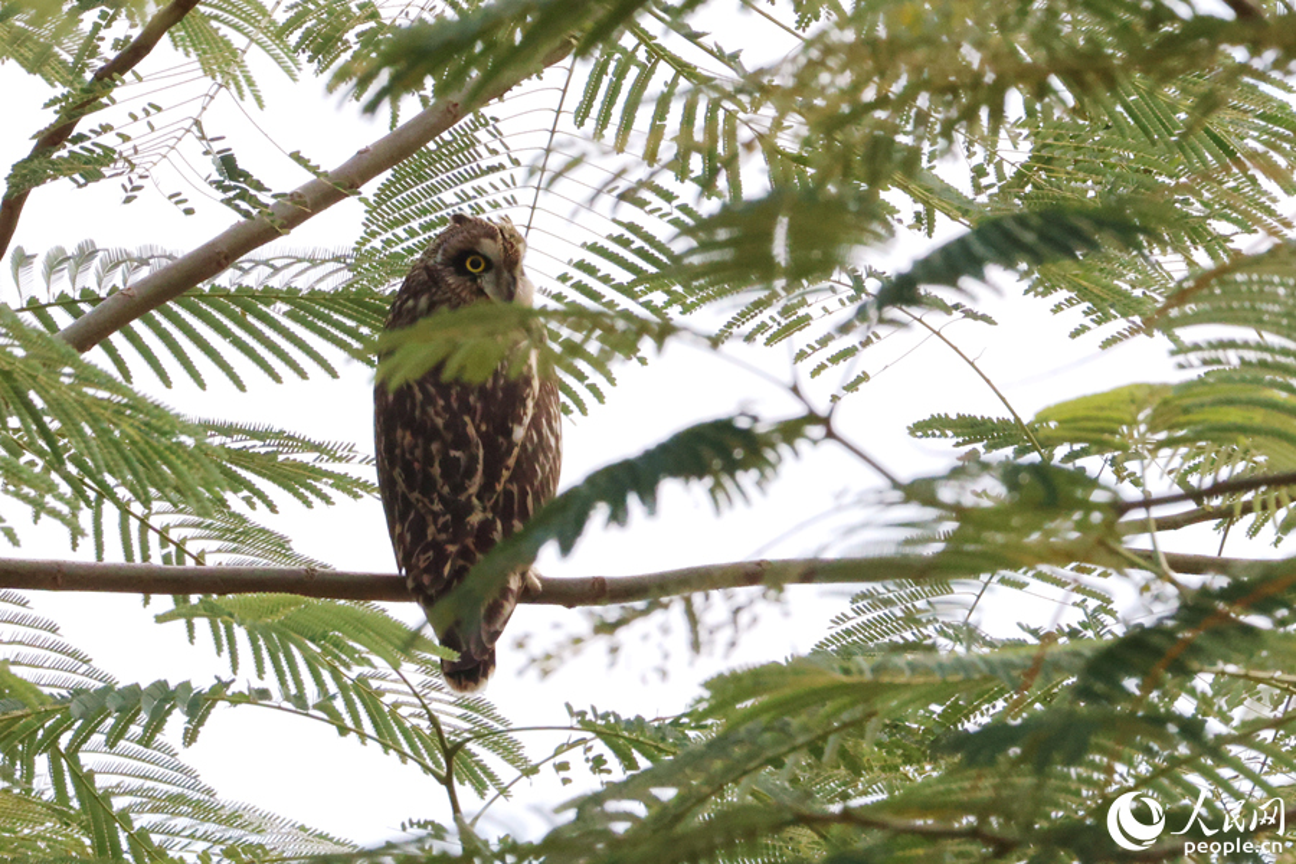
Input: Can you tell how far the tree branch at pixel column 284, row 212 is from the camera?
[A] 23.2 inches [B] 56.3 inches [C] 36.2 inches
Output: B
